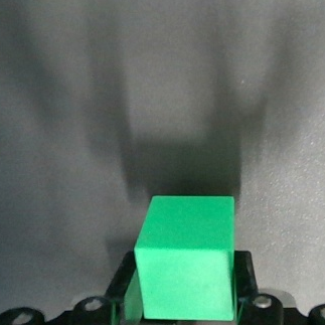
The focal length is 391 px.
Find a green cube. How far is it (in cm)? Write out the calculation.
Position in the image: (185, 256)
Opposite edges: (185, 196), (185, 320)
Size in pixels = 320 - 196 = 124 px
Actual size ≈ 4.8 cm
Distance = focal length × actual size / size in pixels = 391 × 4.8 / 124 = 15.1 cm
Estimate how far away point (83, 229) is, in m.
0.194
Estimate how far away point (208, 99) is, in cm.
15.6
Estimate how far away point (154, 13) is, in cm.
14.3
